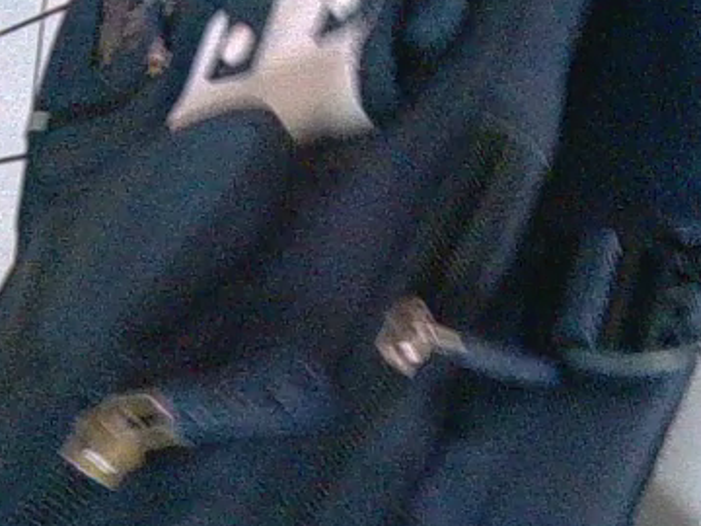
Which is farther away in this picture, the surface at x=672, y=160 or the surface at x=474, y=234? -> The surface at x=672, y=160
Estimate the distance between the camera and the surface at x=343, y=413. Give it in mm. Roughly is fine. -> 158 millimeters
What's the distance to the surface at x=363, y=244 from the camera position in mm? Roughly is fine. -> 165 millimeters
